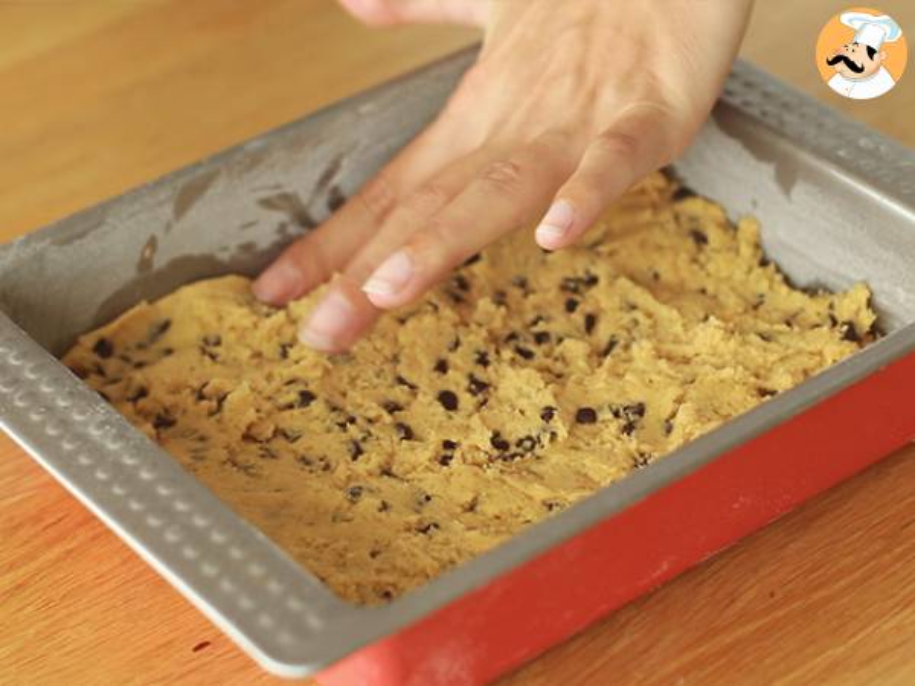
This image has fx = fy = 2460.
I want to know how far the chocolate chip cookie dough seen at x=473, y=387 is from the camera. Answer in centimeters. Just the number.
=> 68.9
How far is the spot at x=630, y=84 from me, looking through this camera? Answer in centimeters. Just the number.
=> 73.3
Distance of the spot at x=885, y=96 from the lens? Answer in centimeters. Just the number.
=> 81.5
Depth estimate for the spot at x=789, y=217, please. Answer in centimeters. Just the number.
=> 73.7
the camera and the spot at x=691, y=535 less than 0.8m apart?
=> yes
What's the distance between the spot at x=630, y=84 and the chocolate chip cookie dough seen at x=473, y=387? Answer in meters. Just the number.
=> 0.111
